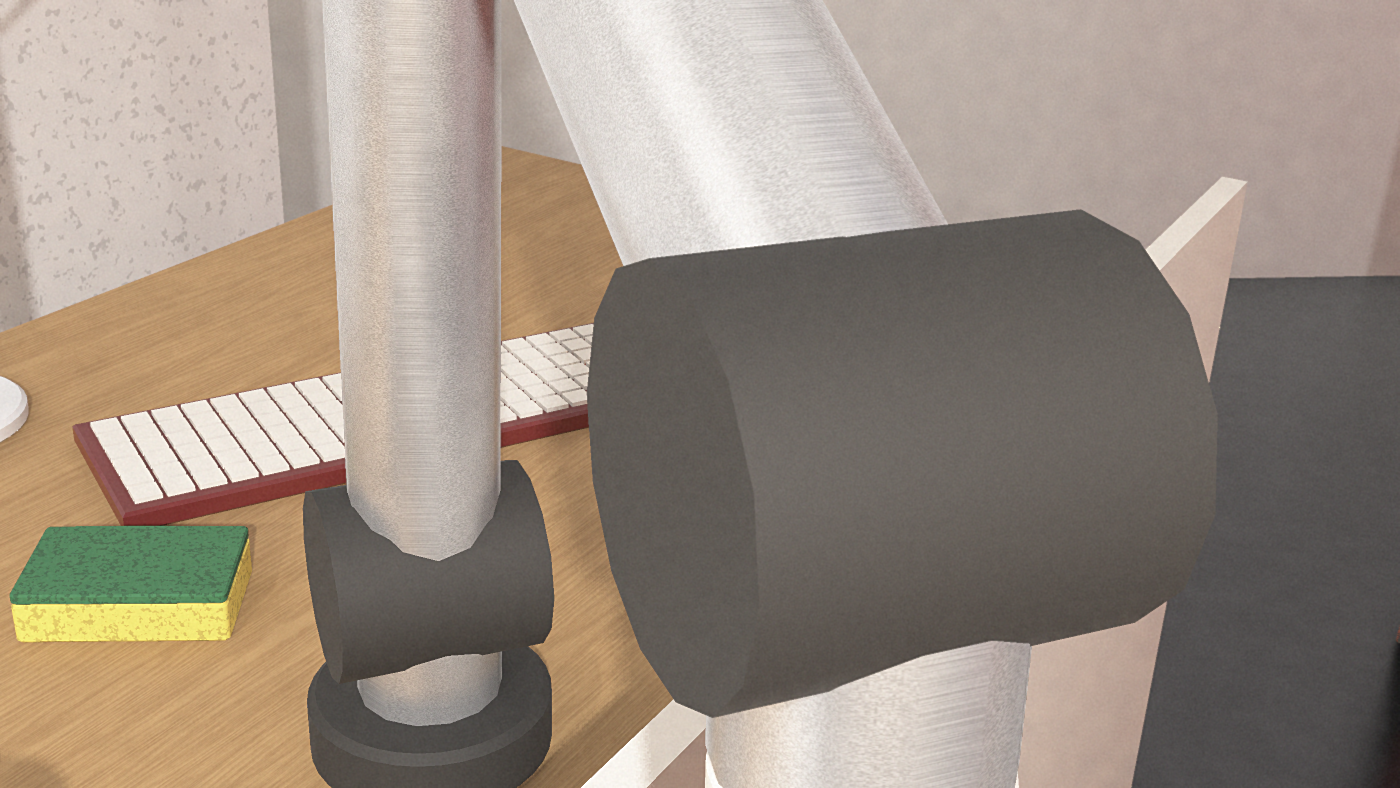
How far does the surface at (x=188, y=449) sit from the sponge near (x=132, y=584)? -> Straight line: 175 millimetres.
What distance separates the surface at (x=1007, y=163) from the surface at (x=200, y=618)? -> Somewhere around 3178 millimetres.
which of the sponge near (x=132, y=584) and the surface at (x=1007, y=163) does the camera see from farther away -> The surface at (x=1007, y=163) is the farther one.
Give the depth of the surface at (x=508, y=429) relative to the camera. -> That's 1062 millimetres.
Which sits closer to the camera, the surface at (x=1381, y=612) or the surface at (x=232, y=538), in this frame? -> The surface at (x=232, y=538), I think.
